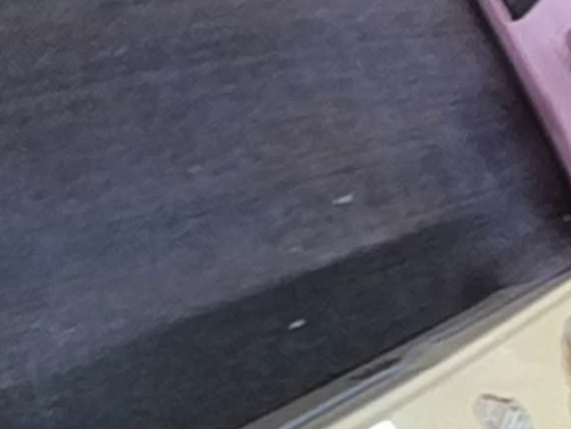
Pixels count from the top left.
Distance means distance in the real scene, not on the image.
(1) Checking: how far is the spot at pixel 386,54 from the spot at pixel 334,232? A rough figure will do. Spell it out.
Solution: Eighty-five millimetres
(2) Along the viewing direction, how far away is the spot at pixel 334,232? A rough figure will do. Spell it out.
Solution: Two hundred twenty millimetres
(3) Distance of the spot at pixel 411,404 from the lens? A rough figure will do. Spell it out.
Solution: One hundred fifty millimetres
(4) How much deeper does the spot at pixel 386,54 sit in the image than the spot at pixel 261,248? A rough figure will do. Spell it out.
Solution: Fifty-seven millimetres
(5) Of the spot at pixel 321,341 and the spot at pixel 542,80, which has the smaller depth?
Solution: The spot at pixel 321,341
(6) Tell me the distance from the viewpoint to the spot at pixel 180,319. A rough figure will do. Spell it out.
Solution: One hundred eighty-three millimetres
